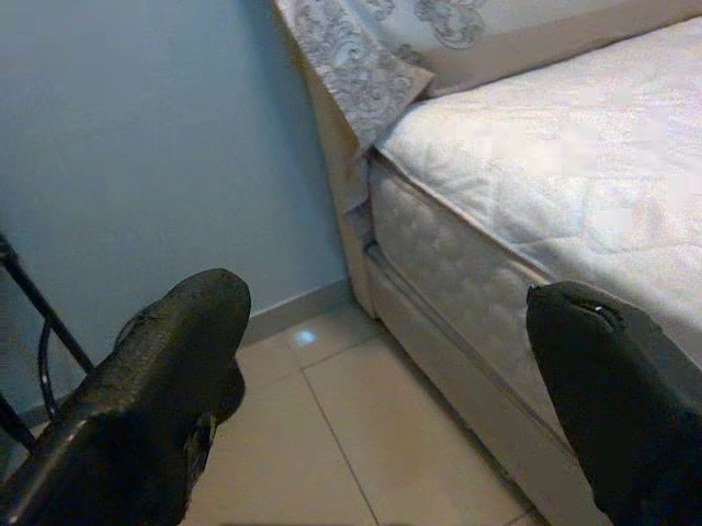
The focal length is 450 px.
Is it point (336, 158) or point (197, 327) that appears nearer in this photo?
point (197, 327)

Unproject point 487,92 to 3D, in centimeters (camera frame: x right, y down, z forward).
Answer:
(27.8, -35.6, 94.1)

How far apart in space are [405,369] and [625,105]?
0.753 m

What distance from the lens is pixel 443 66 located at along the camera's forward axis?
3.082ft

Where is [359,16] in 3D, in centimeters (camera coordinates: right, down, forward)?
(0.9, -47.1, 86.0)

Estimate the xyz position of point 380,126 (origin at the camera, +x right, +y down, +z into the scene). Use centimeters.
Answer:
(4.9, -26.4, 87.4)

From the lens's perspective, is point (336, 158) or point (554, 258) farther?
point (336, 158)

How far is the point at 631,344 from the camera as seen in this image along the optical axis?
0.071 meters

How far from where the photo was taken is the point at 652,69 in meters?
0.886

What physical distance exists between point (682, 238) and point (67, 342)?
3.812ft

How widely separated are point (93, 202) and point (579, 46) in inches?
45.47

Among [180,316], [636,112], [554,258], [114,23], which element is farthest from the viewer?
[114,23]

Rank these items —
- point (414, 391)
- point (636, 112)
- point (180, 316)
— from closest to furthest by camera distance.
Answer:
point (180, 316) < point (636, 112) < point (414, 391)

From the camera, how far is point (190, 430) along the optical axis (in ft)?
0.237

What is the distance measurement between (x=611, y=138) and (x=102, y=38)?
94.6cm

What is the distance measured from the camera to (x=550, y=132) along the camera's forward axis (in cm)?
72.2

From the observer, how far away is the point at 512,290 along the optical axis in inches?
25.25

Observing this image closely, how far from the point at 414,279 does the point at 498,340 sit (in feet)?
0.876

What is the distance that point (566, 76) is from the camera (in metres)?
0.940

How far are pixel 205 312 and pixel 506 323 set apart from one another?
656mm

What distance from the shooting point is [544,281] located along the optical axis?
58.1 cm

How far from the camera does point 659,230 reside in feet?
1.590

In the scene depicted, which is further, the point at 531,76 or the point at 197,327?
the point at 531,76
